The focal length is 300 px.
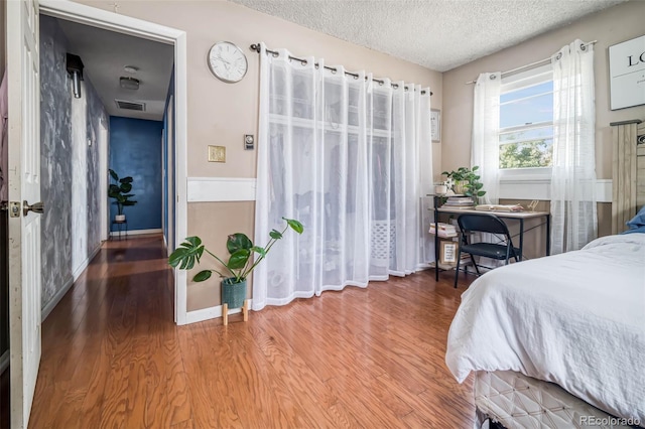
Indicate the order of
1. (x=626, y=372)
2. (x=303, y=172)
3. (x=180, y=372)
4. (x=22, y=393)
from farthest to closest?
(x=303, y=172) > (x=180, y=372) > (x=22, y=393) > (x=626, y=372)

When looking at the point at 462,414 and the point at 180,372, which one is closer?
the point at 462,414

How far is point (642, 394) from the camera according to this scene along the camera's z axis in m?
0.72

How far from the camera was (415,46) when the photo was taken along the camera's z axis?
9.84 ft

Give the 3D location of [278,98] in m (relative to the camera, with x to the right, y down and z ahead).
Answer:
(-0.36, -0.96, 2.44)

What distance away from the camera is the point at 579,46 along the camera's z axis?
250 centimetres

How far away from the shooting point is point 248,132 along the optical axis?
7.69 feet

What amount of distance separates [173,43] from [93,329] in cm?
206

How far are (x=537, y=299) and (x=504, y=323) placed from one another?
0.14 m

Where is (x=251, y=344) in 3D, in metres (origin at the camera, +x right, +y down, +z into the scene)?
(-0.44, 0.81, 1.84)

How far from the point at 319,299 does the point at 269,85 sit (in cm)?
186

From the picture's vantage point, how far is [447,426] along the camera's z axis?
3.90 feet

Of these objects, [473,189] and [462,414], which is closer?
[462,414]

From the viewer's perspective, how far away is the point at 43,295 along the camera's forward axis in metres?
2.22

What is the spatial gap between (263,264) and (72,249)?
7.30 feet

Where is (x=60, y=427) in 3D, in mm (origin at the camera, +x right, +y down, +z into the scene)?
(-1039, 847, 1178)

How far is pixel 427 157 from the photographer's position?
3.42 metres

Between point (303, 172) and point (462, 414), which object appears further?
point (303, 172)

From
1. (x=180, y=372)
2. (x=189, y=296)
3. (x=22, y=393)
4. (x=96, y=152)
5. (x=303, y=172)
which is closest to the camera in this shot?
(x=22, y=393)

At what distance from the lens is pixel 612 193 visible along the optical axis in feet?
7.67

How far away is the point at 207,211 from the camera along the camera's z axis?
221 centimetres

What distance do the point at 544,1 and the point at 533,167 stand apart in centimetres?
139

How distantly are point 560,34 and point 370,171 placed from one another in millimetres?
2071
